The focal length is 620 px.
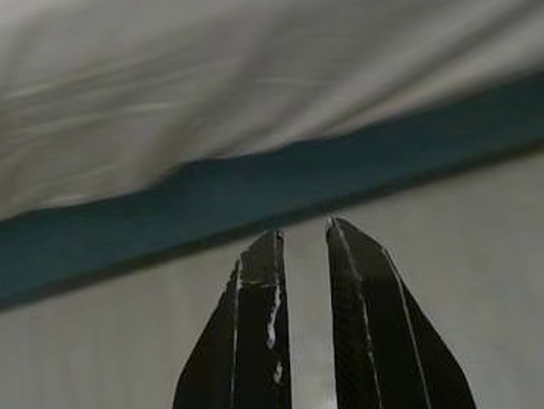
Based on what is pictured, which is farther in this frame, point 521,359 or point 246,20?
point 521,359

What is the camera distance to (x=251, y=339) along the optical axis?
82 mm

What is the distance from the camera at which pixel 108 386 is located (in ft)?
2.538

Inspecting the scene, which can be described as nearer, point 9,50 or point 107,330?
point 9,50

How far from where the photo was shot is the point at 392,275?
0.290ft

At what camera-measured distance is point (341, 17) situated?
13.81 inches

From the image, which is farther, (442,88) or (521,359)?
(521,359)

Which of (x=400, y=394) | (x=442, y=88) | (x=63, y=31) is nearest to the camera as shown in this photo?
(x=400, y=394)

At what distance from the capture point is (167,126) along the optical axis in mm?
409

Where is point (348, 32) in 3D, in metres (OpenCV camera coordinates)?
(0.046, -0.102, 0.363)

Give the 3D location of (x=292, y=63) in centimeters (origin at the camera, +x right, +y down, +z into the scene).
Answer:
(1.3, -8.7, 37.8)

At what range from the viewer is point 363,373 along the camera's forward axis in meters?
0.078

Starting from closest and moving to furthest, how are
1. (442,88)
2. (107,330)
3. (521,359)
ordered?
1. (442,88)
2. (521,359)
3. (107,330)

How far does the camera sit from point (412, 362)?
7.7cm

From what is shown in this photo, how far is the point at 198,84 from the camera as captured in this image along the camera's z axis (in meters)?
0.379

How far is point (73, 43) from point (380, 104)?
0.208 meters

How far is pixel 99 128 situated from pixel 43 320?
0.512 meters

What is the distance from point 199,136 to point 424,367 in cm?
36.2

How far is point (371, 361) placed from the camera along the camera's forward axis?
0.251ft

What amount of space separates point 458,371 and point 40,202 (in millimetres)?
431

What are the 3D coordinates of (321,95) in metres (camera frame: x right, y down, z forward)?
(0.033, -0.073, 0.409)

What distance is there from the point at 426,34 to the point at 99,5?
0.192 metres

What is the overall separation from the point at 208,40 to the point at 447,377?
0.300 m
